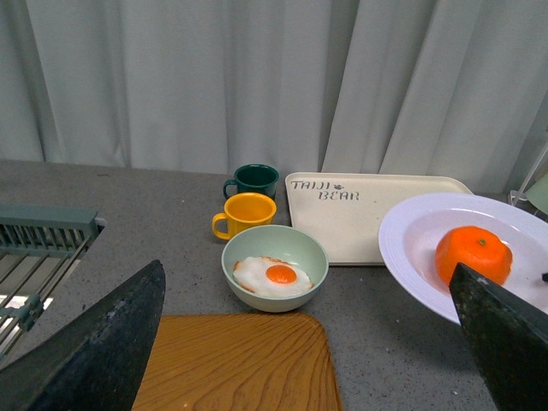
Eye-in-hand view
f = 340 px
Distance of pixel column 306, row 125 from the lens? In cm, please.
Approximately 65.4 centimetres
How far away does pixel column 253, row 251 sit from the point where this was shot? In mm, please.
Approximately 478 millimetres
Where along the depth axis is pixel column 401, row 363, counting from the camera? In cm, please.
Approximately 37.8 centimetres
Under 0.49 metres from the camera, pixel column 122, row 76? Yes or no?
No
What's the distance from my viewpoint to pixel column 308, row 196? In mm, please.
Approximately 661 millimetres
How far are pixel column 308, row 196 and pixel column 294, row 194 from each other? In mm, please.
Approximately 28 millimetres
